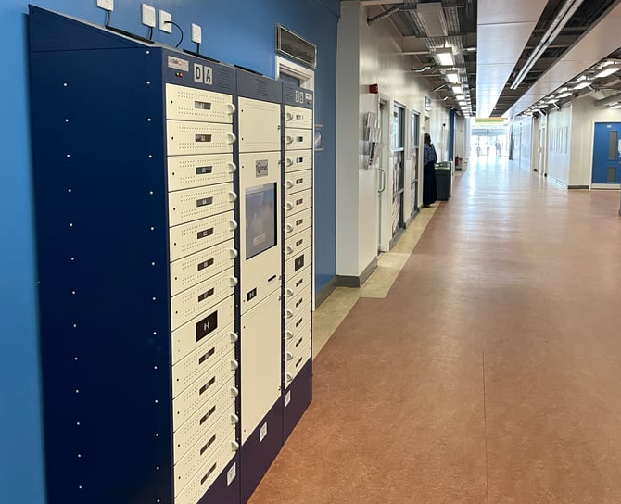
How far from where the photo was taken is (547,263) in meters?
8.16

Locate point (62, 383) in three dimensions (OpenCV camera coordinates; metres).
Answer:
(-0.86, 0.45, 2.21)

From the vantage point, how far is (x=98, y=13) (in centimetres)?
242

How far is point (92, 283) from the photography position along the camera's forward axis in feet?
6.96

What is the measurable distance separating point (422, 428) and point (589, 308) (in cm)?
318

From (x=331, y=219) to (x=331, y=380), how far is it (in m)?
2.52

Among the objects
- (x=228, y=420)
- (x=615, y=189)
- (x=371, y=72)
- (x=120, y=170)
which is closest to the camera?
(x=120, y=170)

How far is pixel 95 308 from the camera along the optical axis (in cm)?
213

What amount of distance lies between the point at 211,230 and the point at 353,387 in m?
2.12

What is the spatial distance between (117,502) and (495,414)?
233 centimetres

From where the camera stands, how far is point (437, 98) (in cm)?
1863

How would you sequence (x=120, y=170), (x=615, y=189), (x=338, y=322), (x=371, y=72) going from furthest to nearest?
1. (x=615, y=189)
2. (x=371, y=72)
3. (x=338, y=322)
4. (x=120, y=170)

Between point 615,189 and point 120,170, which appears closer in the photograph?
point 120,170

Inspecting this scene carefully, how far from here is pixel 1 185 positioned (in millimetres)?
2030

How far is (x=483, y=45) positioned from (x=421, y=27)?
34.0 inches

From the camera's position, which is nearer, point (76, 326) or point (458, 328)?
point (76, 326)

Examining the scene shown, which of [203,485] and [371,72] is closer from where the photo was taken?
[203,485]

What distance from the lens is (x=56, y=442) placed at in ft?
7.38

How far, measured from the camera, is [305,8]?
521 centimetres

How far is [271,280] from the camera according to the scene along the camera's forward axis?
118 inches

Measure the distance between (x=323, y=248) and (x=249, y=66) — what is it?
2.50 m

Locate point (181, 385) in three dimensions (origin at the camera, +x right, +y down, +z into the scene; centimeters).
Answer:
(-43, 45, 215)

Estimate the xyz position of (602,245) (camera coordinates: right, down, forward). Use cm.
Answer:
(429, -9, 942)
